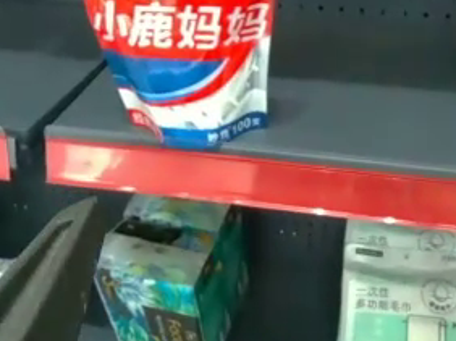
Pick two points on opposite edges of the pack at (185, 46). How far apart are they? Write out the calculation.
Physical span ≈ 12.3 cm
Endpoints: (101, 46), (269, 46)
Span in the image = 269 - 101 = 168 px
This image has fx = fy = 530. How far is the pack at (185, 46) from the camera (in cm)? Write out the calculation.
Depth = focal length · physical span / span in the image = 530 · 12.3 / 168 = 38.8 cm
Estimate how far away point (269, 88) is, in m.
0.494
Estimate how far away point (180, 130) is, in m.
0.408
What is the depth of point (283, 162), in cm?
40.6
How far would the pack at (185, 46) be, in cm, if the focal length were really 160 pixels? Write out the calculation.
Depth = focal length · physical span / span in the image = 160 · 12.3 / 168 = 11.7 cm
